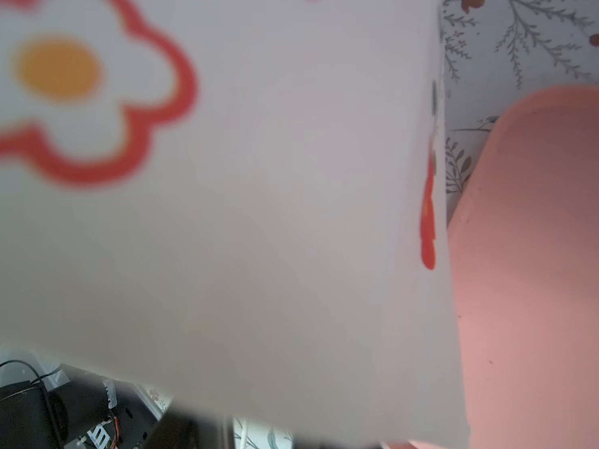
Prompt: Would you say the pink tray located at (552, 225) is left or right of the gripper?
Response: Right

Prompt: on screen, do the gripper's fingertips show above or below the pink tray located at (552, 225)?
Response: Below

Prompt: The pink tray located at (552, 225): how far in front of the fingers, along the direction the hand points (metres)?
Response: Around 0.099m

